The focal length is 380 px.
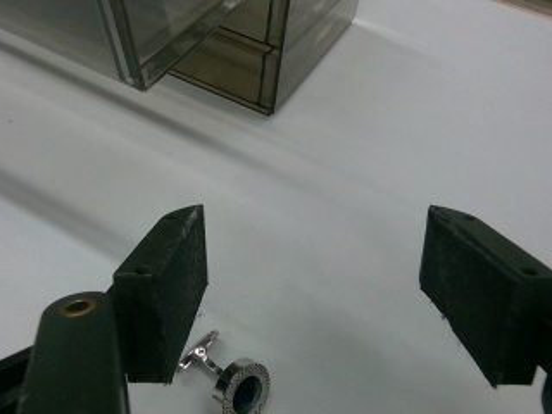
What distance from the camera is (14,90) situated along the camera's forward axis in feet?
0.614

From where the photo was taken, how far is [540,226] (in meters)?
0.173

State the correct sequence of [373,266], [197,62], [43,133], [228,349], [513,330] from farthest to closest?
[197,62] > [43,133] > [373,266] > [228,349] > [513,330]

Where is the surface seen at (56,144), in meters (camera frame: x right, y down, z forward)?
(-0.099, -0.028, 0.169)

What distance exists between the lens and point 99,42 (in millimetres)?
91

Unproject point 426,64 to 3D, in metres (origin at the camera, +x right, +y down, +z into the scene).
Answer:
(0.101, -0.096, 0.249)

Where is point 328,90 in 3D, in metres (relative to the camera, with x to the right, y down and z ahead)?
(0.031, -0.068, 0.218)

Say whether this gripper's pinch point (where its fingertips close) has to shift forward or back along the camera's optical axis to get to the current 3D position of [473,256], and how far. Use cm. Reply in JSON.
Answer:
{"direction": "back", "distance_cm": 3.7}

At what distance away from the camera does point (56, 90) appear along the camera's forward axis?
19.1cm

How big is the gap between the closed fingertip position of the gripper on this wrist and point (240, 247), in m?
0.044

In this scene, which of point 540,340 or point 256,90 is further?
point 256,90

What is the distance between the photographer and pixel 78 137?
17.3 cm

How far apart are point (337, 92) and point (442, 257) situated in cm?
15.4

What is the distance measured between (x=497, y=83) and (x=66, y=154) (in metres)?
0.260

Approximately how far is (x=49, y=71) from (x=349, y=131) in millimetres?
162

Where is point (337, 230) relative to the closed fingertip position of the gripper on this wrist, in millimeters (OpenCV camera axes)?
(15, 3, 46)

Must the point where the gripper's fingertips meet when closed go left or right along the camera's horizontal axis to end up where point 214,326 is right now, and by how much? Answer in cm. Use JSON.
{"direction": "left", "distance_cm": 3.1}

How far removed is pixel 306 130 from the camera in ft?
0.638

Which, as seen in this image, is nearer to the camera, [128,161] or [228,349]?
[228,349]

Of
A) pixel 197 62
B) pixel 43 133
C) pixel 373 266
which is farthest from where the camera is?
pixel 197 62

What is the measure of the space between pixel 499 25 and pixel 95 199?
330 mm

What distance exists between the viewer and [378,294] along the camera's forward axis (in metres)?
0.142

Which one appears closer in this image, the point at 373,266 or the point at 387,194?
the point at 373,266

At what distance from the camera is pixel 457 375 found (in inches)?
4.98

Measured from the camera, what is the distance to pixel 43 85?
192 mm

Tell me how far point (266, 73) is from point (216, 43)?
2.8 centimetres

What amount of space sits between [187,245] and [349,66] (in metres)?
0.194
